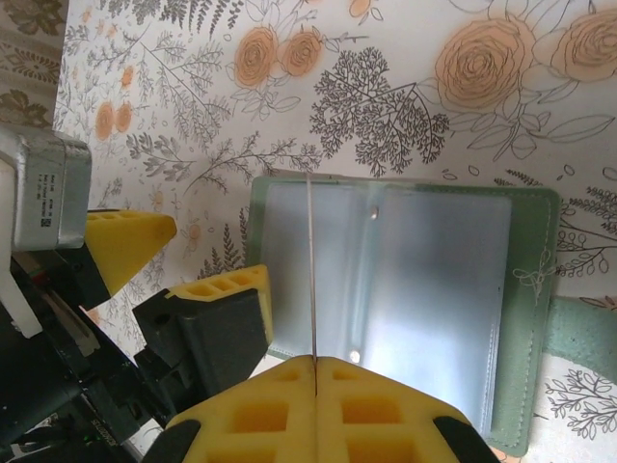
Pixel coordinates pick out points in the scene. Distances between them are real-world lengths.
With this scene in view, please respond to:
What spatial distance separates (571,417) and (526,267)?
5.6 centimetres

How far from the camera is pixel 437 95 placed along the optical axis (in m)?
0.174

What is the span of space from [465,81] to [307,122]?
0.291ft

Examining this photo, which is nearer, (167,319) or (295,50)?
(167,319)

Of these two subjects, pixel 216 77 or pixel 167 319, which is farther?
pixel 216 77

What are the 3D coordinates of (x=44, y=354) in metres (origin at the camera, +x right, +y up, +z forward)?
(-0.102, -0.047, 0.143)

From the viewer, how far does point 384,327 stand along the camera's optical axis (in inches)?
7.25

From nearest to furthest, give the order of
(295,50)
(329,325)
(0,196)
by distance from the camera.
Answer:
1. (0,196)
2. (329,325)
3. (295,50)

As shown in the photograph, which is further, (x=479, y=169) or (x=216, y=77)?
(x=216, y=77)

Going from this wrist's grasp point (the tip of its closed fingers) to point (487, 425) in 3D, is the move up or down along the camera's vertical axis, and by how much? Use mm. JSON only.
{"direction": "down", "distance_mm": 45}

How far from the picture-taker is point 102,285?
231mm

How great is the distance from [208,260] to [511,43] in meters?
0.217

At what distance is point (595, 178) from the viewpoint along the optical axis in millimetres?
136

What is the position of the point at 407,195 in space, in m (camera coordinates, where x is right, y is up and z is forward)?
(0.046, 0.017, 0.180)

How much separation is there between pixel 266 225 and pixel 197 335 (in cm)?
10.0

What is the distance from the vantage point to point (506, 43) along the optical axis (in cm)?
15.6

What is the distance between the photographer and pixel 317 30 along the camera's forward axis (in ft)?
0.715

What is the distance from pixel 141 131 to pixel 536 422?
0.346 metres

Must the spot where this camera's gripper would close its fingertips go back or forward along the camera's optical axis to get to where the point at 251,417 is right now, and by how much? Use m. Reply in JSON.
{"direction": "back", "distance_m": 0.022}

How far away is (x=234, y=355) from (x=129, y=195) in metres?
0.235

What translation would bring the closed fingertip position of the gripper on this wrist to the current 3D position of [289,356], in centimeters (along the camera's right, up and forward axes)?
(-1.4, -3.7, 12.6)

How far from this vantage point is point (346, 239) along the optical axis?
199 millimetres

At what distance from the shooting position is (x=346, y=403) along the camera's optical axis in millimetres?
70

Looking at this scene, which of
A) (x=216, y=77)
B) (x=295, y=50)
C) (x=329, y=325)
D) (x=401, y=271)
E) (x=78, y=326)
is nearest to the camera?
(x=78, y=326)

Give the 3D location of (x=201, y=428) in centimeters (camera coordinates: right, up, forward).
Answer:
(-1.8, -3.2, 6.1)

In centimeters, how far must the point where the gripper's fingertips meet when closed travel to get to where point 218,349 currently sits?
7.8

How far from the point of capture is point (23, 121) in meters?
0.502
